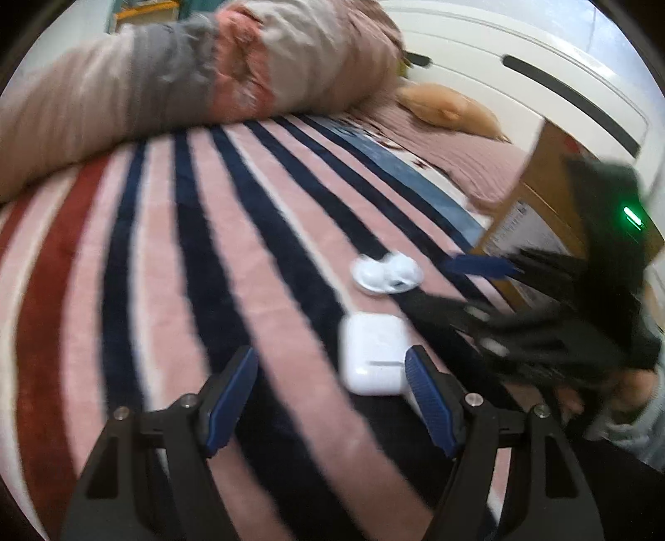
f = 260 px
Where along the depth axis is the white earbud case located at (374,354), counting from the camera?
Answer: About 140 mm
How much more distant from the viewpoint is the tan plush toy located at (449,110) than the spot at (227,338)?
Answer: About 239 mm
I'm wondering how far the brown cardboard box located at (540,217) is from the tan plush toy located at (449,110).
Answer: About 351 mm
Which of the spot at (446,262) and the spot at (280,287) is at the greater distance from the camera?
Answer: The spot at (446,262)
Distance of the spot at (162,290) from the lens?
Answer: About 144 mm
